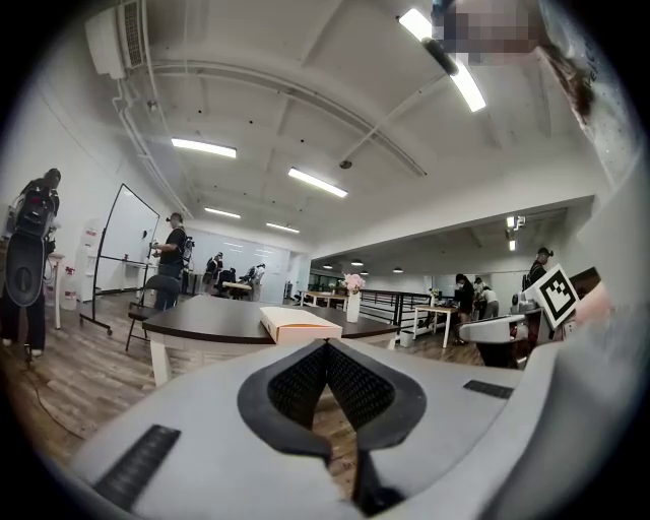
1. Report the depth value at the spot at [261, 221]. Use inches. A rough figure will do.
229 inches
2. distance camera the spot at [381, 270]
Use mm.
5886 millimeters
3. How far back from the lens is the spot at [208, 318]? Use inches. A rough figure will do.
22 inches
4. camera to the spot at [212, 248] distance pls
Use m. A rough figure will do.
4.85 meters
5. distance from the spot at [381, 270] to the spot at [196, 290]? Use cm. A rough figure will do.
693 centimeters
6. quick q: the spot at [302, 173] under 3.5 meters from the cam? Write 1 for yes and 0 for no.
1
